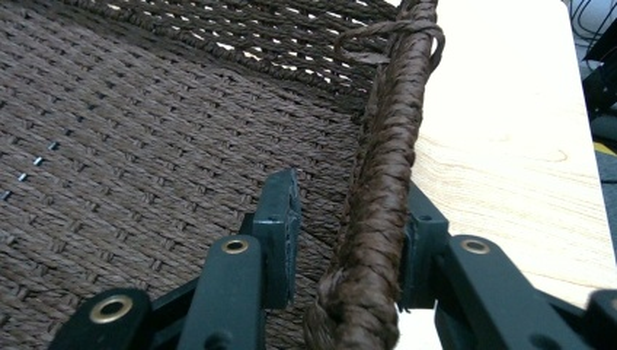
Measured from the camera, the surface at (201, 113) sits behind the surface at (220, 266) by 14.5 centimeters.
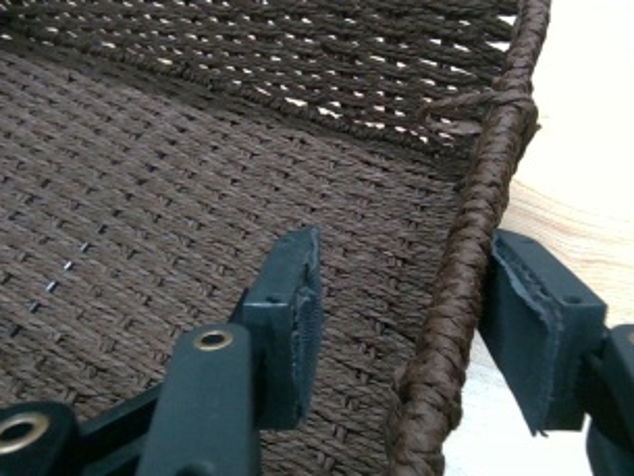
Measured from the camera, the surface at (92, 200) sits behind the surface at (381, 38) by 4.5 centimeters.
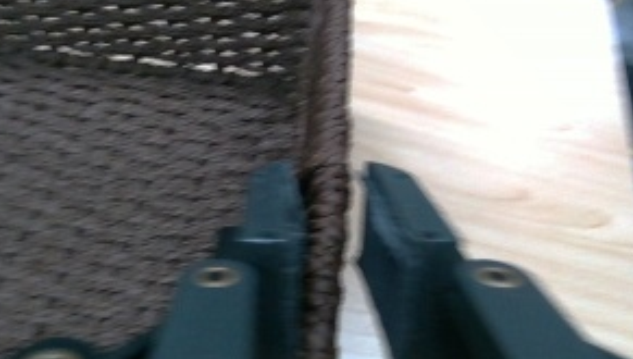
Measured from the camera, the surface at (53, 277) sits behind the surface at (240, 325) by 13.3 centimeters.
